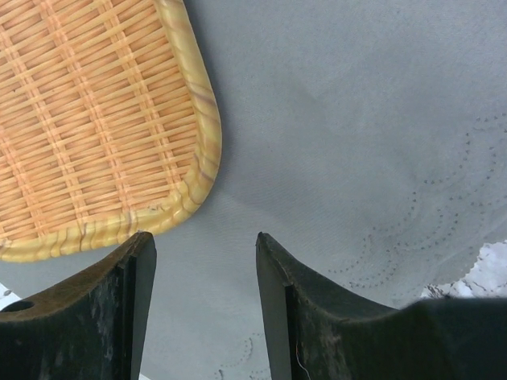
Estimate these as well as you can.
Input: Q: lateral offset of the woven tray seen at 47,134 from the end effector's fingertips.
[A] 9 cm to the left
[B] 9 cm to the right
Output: [A]
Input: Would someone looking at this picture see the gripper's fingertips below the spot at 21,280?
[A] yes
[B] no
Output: [B]
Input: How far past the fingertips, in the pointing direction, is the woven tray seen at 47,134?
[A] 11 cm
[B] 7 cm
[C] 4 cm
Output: [B]
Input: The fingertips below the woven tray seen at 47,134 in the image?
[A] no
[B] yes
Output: [B]
